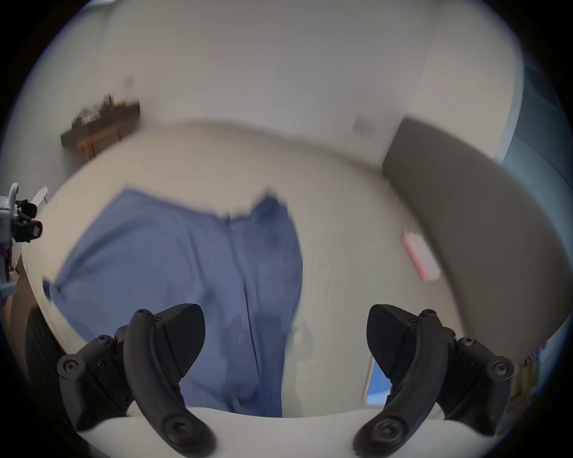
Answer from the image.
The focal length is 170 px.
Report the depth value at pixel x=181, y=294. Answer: 29.8 cm, roughly.
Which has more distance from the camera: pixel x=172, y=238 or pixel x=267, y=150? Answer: Pixel x=267, y=150, by depth.
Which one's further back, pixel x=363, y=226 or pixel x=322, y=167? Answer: I think pixel x=322, y=167.
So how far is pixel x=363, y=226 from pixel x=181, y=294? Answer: roughly 62.5 cm
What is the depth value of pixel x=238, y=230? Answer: About 45.4 cm.
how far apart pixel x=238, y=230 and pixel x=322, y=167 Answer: Best guess: 69.1 cm.
